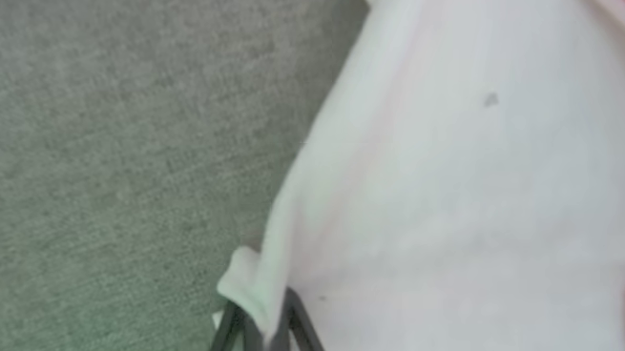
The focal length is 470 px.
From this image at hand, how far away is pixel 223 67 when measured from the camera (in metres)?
0.098

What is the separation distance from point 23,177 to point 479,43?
9.7cm

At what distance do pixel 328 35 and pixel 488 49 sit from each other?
33 millimetres

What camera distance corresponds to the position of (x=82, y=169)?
0.093m

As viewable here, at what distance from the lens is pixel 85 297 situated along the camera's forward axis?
92mm

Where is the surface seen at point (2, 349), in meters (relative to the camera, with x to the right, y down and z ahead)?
(-0.067, 0.037, 0.089)

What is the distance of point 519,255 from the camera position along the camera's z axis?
0.106 metres

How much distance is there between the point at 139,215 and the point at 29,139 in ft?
0.086

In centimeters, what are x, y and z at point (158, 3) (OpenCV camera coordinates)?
(-3.0, -3.4, 9.7)

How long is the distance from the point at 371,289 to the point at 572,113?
0.057 metres

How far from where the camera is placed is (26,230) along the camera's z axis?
3.58 inches

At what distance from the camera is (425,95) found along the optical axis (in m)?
0.102

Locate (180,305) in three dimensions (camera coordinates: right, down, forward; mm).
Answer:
(-28, 28, 95)

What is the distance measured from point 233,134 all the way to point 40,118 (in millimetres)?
39

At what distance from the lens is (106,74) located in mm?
95

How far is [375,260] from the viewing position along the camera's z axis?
3.96 inches

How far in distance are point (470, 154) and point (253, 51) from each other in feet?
0.163

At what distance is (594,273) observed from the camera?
0.110m
